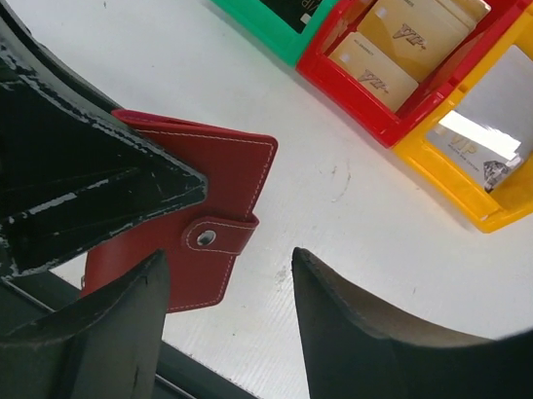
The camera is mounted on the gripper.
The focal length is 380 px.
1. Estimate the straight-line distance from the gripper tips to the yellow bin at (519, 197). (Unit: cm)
The gap from the gripper tips to the yellow bin at (519, 197) is around 31.4 cm.
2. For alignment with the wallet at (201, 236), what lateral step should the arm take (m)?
Measured left/right from the fingertips, the wallet at (201, 236) sits 0.014 m left.
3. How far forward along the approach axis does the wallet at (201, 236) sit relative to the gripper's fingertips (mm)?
The approach depth from the fingertips to the wallet at (201, 236) is about 25 mm.
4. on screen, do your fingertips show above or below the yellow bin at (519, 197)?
The fingertips appear below the yellow bin at (519, 197) in the photo.
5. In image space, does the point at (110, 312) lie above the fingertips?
No.
